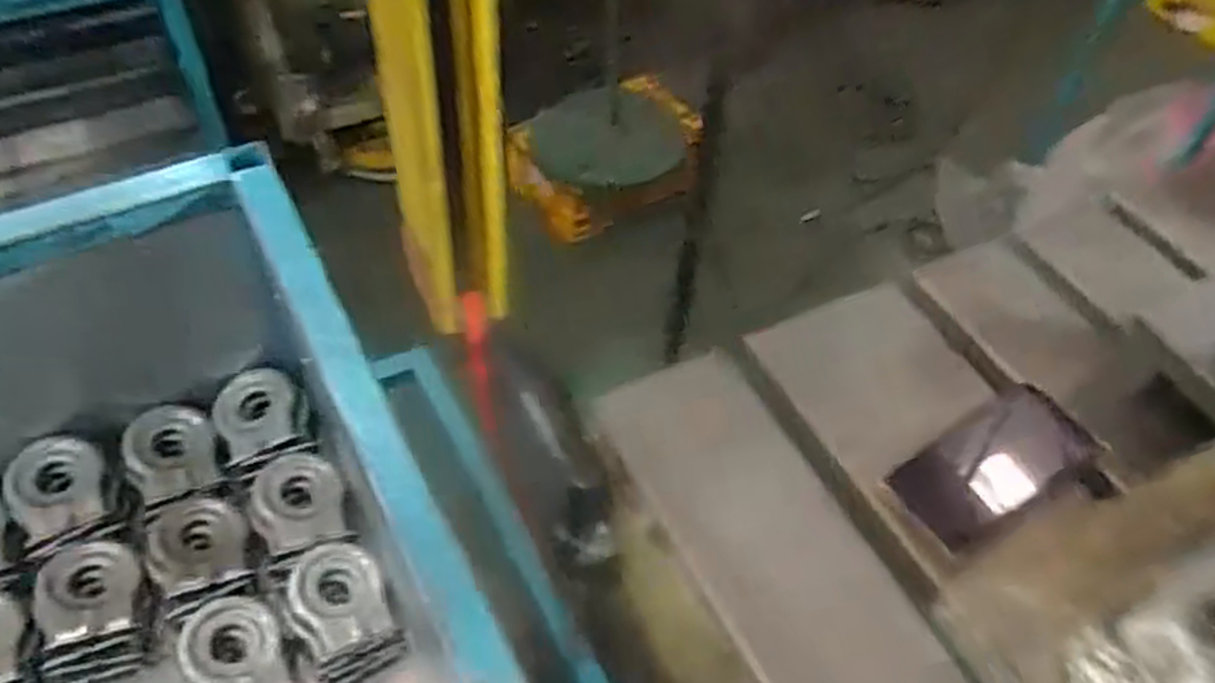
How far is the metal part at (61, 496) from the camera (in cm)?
97.1
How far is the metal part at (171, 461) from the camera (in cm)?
104.0
